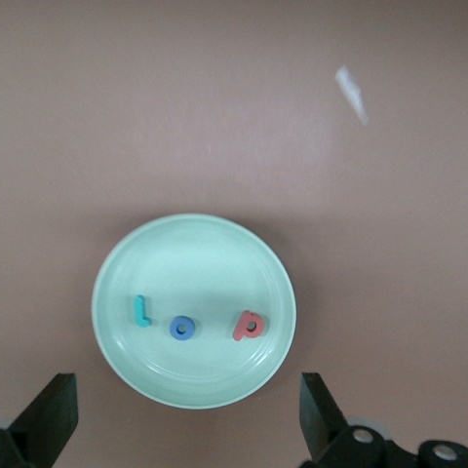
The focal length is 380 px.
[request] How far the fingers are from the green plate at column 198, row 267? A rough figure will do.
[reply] 22 centimeters in a straight line.
